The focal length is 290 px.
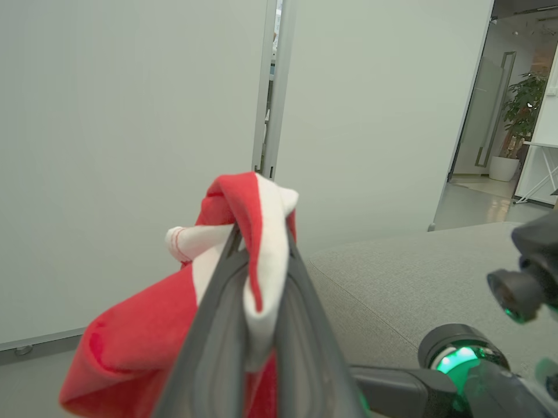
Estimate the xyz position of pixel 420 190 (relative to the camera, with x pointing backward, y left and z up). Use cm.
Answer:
(-129.1, -61.4, 8.4)

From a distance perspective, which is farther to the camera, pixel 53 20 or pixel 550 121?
pixel 550 121

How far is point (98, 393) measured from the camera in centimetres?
9.1

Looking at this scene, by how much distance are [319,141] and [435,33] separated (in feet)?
2.00

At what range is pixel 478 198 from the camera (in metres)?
3.46

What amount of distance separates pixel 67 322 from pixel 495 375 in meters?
0.84

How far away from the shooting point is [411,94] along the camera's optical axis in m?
1.06

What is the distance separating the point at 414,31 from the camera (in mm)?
971

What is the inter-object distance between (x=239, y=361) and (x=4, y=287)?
0.79 metres

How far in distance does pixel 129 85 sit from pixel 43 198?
306 millimetres

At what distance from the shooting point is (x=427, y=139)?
1.20 metres

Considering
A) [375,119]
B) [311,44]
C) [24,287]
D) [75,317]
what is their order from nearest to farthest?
[24,287], [75,317], [311,44], [375,119]

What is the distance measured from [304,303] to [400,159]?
3.936 ft

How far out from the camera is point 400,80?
100.8 cm

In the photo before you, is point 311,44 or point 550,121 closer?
point 311,44

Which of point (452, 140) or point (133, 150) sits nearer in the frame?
point (133, 150)

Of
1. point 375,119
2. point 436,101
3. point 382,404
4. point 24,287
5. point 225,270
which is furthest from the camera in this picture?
point 436,101

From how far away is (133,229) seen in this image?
680 millimetres

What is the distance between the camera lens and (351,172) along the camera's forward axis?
1031 millimetres

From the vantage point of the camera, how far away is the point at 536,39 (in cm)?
387.3

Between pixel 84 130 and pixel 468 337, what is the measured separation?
693mm

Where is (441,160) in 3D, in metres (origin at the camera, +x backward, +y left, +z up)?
(-1.306, -0.714, 0.216)

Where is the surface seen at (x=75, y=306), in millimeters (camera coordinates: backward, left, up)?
(-658, 503, -244)
